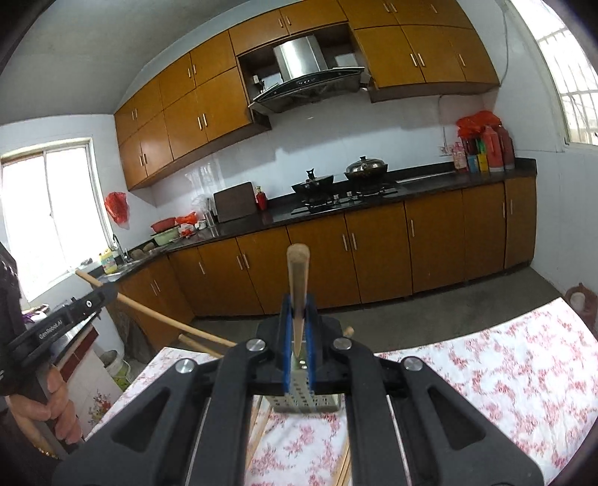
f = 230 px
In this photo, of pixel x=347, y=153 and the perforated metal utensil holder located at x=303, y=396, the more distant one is pixel x=347, y=153.
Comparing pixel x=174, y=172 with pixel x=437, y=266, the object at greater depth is pixel x=174, y=172.
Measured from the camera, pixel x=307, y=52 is 1.25 metres away.
